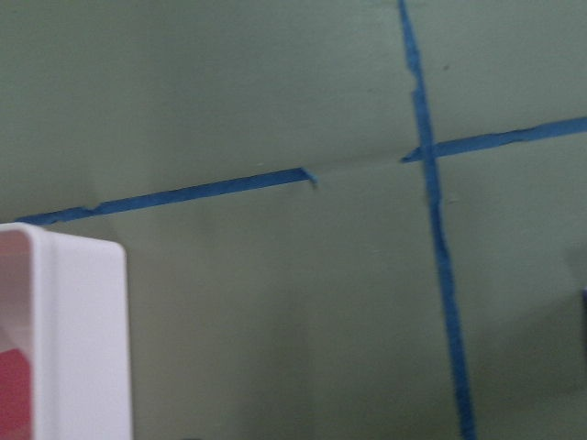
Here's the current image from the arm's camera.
Q1. Straight-line distance, the spot at pixel (519, 19) to the spot at pixel (258, 32)?
(A) 282 mm (B) 615 mm (C) 191 mm (D) 416 mm
A1. C

Q2. The spot at pixel (163, 317) is less than 200 mm from camera, true?
(A) Yes (B) No
A2. B

Q3. Compute the norm of the vector from the spot at pixel (299, 171) to the spot at pixel (163, 317).
(A) 54 mm (B) 32 mm (C) 91 mm (D) 154 mm
A3. D

Q4. Check which of the spot at pixel (258, 32) and the spot at pixel (540, 310) is farther from the camera.
(A) the spot at pixel (258, 32) (B) the spot at pixel (540, 310)
A4. A

Q5. Camera-to-spot at pixel (519, 19) range?
(A) 588 mm (B) 299 mm
A5. B

